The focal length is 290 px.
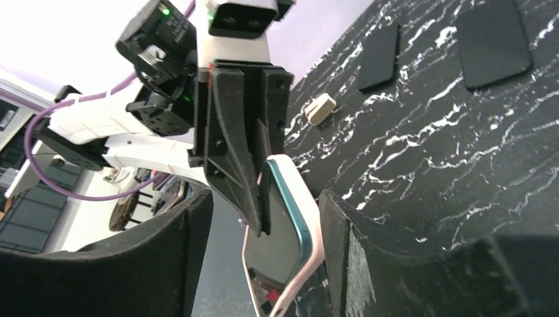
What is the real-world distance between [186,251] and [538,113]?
0.388m

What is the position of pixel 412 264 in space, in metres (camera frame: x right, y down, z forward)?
(0.023, 0.017, 0.048)

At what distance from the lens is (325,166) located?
20.52 inches

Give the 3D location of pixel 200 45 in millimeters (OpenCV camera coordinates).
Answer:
(-60, -87, 214)

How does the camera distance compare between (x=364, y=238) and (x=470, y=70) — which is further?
(x=470, y=70)

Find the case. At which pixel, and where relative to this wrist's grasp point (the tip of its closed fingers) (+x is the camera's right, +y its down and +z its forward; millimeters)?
[315,246], offset (26, 26, -1)

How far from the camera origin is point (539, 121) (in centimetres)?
30.6

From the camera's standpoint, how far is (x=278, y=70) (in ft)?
0.728

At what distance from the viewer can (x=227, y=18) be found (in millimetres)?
192

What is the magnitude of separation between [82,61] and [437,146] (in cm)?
71.9

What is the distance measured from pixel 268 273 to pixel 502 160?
28.9 centimetres

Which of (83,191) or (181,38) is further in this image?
(83,191)

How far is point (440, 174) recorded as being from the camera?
1.181ft

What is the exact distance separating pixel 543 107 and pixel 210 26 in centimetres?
35.7

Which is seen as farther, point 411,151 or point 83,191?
point 83,191

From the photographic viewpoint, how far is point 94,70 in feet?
2.093

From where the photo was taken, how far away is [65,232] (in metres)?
2.146

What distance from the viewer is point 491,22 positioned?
1.306 ft
